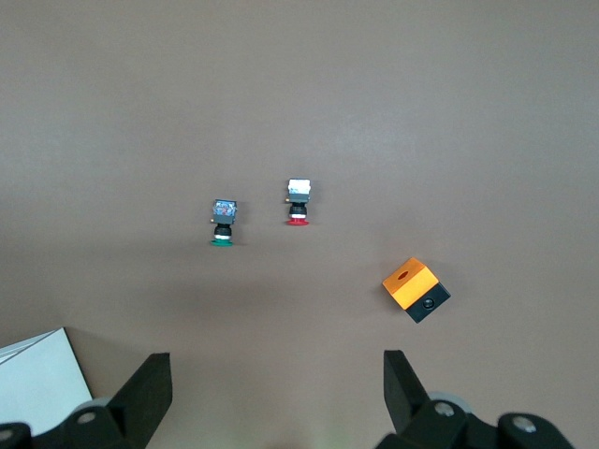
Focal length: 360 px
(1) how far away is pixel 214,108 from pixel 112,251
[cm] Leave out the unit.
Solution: 31.3
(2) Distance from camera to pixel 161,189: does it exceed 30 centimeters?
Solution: yes
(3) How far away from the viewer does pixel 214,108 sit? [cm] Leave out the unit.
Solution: 61.2
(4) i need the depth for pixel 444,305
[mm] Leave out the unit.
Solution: 650
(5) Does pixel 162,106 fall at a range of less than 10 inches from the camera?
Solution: no
